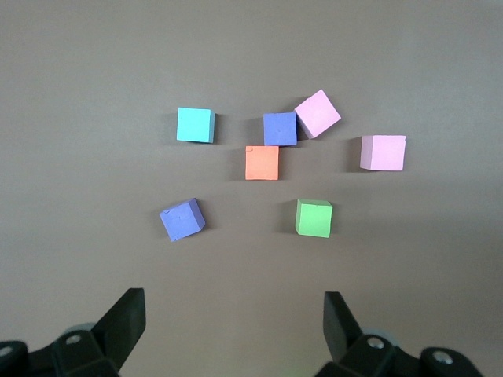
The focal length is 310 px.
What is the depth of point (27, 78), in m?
0.608
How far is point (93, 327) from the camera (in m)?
0.116
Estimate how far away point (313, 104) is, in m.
0.545
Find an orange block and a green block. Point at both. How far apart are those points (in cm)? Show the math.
Orange block: at (262, 159), depth: about 56.0 cm
Green block: at (313, 219), depth: about 57.1 cm
Gap across the image: about 14.7 cm
Depth gap = 57.1 - 56.0 = 1.1 cm
Straight-line distance = sqrt(gap across the image^2 + depth gap^2) = sqrt(14.7^2 + 1.1^2) = 14.7 cm
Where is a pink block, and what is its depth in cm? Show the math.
Location: (317, 114)
Edges: (301, 125), (331, 104)
Apparent size = sqrt((331 - 301)^2 + (125 - 104)^2) = 37 px
Real size: about 6.5 cm
Distance = focal length * real size / apparent size = 310 * 6.5 / 37 = 54.5 cm
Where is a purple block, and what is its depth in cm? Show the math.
Location: (182, 219)
Edges: (177, 205), (189, 235)
Apparent size = sqrt((189 - 177)^2 + (235 - 205)^2) = 32 px
Real size: about 6.1 cm
Distance = focal length * real size / apparent size = 310 * 6.1 / 32 = 59.1 cm
